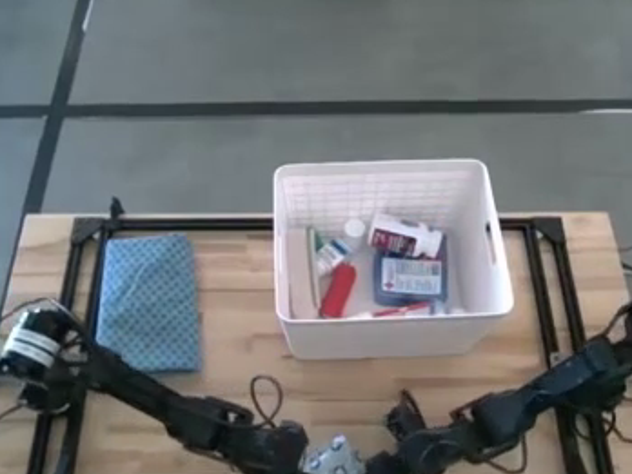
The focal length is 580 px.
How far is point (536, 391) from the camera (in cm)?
75.1
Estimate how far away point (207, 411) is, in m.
0.793
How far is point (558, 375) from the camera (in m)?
0.725
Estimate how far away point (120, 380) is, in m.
0.703
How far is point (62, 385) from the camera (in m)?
0.694
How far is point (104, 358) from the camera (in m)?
0.687
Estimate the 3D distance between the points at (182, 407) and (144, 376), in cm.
7.4
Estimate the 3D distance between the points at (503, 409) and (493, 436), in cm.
4.3
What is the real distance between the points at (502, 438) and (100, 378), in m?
0.530
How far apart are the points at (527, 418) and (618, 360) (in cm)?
14.4
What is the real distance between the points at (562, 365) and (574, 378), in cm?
2.1
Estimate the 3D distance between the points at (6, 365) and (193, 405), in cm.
23.4
